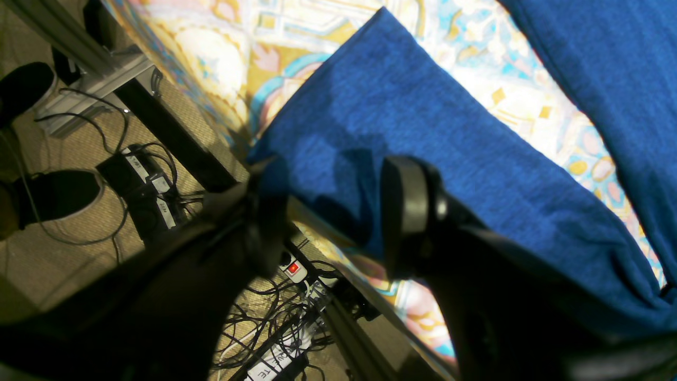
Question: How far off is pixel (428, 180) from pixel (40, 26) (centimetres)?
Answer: about 78.4 centimetres

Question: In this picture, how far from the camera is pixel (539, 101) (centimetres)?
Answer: about 17.2 centimetres

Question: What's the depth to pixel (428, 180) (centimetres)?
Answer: about 8.4 centimetres

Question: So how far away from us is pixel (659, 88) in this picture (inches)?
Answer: about 8.3 inches

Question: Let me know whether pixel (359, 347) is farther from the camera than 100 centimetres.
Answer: no

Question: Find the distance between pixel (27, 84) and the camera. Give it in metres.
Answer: about 0.633 metres

